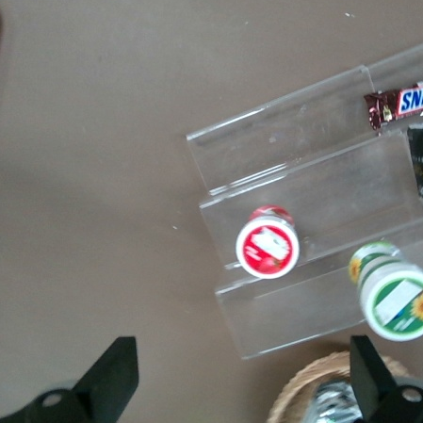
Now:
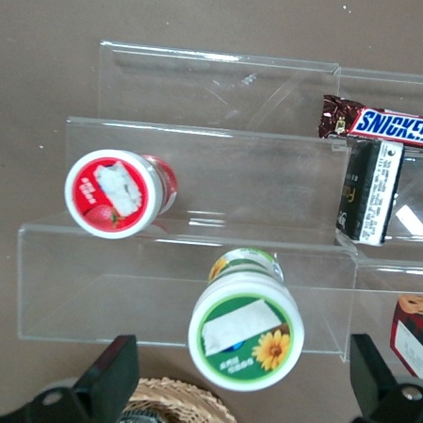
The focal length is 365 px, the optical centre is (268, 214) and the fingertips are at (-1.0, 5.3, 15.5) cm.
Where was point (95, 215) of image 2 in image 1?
[264, 266]
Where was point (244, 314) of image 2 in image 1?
[397, 292]
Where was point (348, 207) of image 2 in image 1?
out of view
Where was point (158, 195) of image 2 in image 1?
[296, 236]
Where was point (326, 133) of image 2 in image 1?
[378, 124]
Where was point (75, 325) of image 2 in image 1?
[274, 338]
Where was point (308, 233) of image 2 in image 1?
[399, 209]
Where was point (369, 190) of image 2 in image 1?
out of view
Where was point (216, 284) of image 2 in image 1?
[368, 281]
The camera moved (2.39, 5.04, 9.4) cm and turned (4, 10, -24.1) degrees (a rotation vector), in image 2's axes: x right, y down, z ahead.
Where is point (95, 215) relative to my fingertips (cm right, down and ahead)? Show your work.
Match in image 1: (264, 266)
Lens distortion: small
With the camera's turn undone = (264, 266) rotated by (-4, -10, 24.1) degrees = (174, 273)
Shift in x = 174 - 95 = 79 px
Pixels from centre = 174 - 268 = -94 px
Depth = (focal length * move right - pixels from centre * move ahead) / shift = (365 * 2.39 - (-94) * 9.4) / 79 = (872.35 - (-883.6)) / 79 = 1755.95 / 79 = 22.2 cm
Right of the camera = (x - centre x) * depth / focal length = (95 - 268) * 22.2 / 365 = -10.5 cm
Down from the camera = (y - centre y) * depth / focal length = (215 - 214) * 22.2 / 365 = 0.1 cm
From the fingertips = (right, down, depth) - fingertips = (-10.5, 0.1, 22.2) - (-1.0, 5.3, 15.5) = (-9.5, -5.2, 6.7) cm
Is that point where the fingertips would close? no
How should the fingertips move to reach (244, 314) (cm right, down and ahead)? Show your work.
Match in image 1: (397, 292)
Lens distortion: small
With the camera's turn undone = (397, 292) rotated by (-4, -10, 24.1) degrees = (286, 348)
Shift in x = 286 - 244 = 42 px
Pixels from centre = 286 - 268 = 18 px
Depth = (focal length * move right - pixels from centre * move ahead) / shift = (365 * 2.39 - 18 * 9.4) / 42 = (872.35 - 169.2) / 42 = 703.15 / 42 = 16.7 cm
Right of the camera = (x - centre x) * depth / focal length = (244 - 268) * 16.7 / 365 = -1.1 cm
Down from the camera = (y - centre y) * depth / focal length = (314 - 214) * 16.7 / 365 = 4.6 cm
From the fingertips = (right, down, depth) - fingertips = (-1.1, 4.6, 16.7) - (-1.0, 5.3, 15.5) = (-0.1, -0.7, 1.2) cm
Is that point where the fingertips would close? maybe
